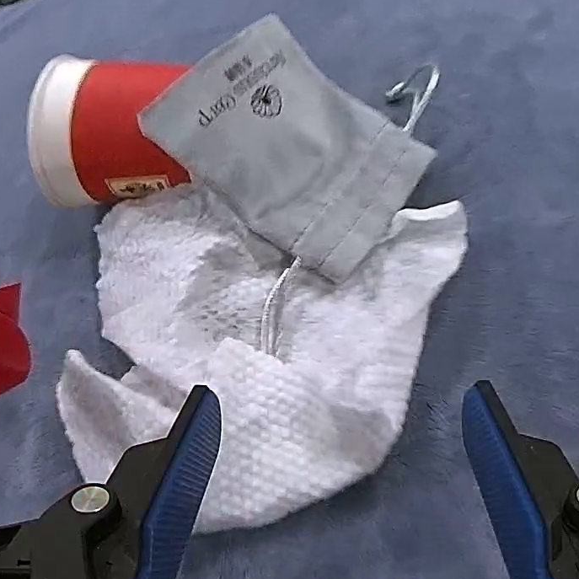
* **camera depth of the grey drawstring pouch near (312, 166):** 19.2cm.
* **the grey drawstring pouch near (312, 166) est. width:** 9.2cm.
